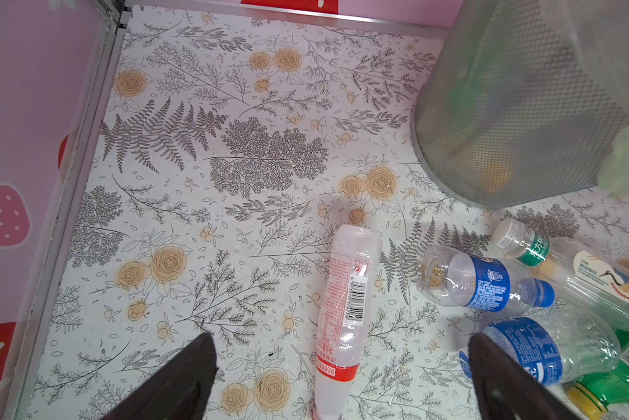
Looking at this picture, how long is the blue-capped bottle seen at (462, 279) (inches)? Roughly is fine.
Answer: 6in
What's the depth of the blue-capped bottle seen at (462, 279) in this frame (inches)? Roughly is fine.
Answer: 11in
